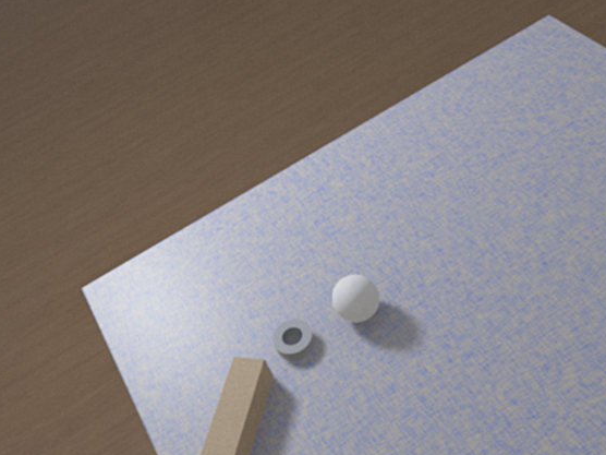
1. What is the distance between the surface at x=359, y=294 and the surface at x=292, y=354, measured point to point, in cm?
13
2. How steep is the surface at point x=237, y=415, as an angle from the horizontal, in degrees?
0
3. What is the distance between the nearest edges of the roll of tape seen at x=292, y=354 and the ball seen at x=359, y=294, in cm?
4
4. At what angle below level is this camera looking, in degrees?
46
